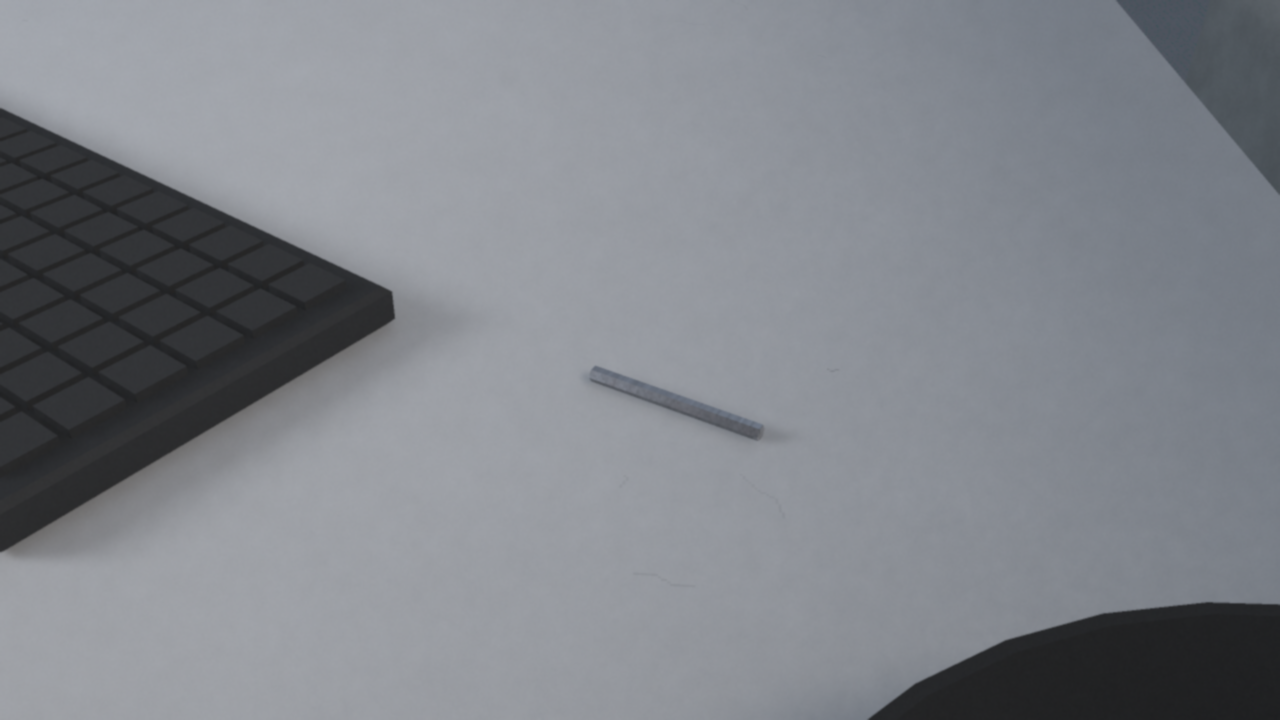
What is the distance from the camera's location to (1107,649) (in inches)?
8.54

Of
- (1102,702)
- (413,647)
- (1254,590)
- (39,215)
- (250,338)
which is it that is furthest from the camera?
(39,215)

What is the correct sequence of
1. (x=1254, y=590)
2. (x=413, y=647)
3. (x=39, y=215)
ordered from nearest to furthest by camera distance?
(x=413, y=647)
(x=1254, y=590)
(x=39, y=215)

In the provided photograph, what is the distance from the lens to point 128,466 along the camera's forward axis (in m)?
0.306

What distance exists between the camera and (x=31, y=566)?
0.928ft

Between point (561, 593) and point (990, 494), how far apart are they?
11.7 cm

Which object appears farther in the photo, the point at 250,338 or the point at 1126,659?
the point at 250,338

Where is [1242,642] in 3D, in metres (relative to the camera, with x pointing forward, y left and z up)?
(0.220, -0.112, -0.052)

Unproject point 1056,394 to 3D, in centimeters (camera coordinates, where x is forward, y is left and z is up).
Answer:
(35.0, -12.3, -1.0)

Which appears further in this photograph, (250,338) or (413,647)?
(250,338)

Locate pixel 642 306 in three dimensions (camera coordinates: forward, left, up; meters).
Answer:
(0.383, -0.001, 0.017)

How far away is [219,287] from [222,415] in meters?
0.048

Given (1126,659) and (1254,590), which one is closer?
(1126,659)

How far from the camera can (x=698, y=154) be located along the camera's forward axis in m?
0.476

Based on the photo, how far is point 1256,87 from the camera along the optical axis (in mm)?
869

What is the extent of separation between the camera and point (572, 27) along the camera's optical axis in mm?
591

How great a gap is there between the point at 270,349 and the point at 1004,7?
0.461 metres

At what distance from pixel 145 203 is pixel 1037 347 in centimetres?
29.4

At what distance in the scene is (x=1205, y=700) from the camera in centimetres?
22.1

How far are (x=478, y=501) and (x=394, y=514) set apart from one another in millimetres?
21

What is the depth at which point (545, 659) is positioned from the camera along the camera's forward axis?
264 millimetres

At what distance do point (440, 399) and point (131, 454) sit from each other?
0.271 ft

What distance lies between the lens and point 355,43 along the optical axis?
565 millimetres
